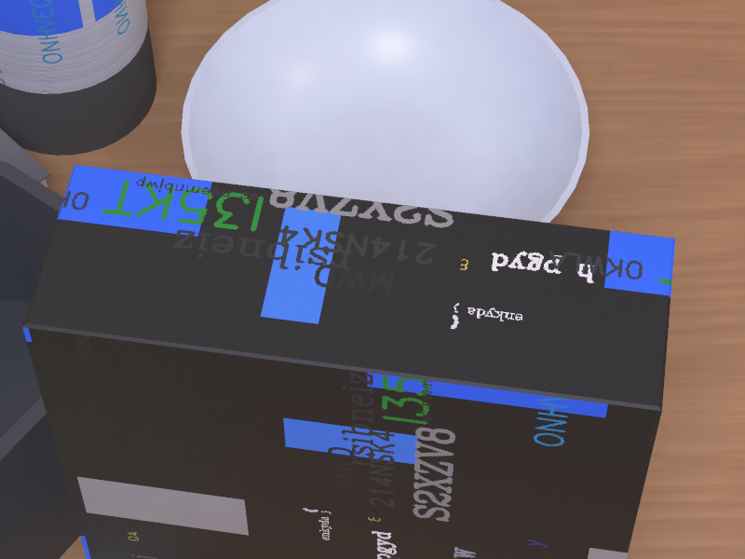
farther from camera: the bowl @ (391, 106) than the point at (140, 227)? -> yes
How far do you reckon the point at (53, 183) is from the bowl @ (391, 106)? Tell me briefly. -> Around 14.9 centimeters, point to point.
Say the depth of the point at (560, 36). Answer in a sentence. -> Its depth is about 83.8 centimeters.
How far from the camera would you say the point at (616, 286) is? Tell me briefly. -> 50.4 centimeters from the camera.
